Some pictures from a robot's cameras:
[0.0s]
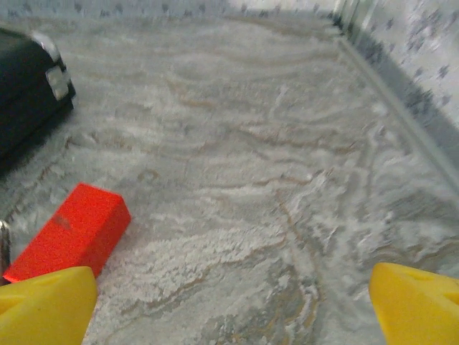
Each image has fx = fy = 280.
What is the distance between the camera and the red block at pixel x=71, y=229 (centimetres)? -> 15
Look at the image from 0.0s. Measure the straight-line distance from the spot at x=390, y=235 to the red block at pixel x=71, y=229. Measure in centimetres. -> 20
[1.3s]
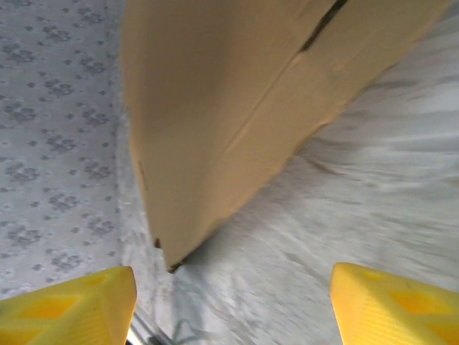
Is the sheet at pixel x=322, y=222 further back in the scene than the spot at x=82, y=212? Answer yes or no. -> No
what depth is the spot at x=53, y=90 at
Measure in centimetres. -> 56
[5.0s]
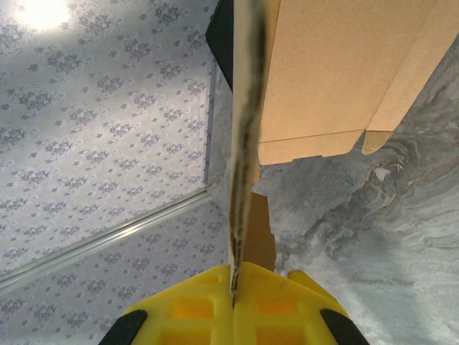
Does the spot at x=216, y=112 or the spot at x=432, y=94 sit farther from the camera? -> spot at x=216, y=112
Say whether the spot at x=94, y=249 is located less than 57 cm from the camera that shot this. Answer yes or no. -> No
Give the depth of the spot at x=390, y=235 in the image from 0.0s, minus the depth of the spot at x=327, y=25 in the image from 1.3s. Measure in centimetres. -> 8
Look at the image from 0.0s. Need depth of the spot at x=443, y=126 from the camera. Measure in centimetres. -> 31
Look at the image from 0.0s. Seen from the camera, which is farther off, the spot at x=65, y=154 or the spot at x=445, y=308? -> spot at x=65, y=154
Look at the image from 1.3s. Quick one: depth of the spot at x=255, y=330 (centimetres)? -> 19
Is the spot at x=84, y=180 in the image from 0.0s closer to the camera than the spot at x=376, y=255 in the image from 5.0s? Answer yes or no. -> Yes
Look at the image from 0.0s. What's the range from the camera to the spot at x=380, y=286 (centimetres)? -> 9
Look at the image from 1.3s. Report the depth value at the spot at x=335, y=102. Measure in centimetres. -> 11
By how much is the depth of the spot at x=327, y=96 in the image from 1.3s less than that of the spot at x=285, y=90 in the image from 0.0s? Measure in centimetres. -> 18
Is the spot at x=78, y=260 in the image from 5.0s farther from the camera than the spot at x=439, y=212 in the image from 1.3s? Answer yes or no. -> Yes
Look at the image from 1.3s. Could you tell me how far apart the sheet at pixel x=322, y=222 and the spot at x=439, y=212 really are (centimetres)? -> 5
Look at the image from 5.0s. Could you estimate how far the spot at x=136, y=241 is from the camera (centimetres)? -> 88
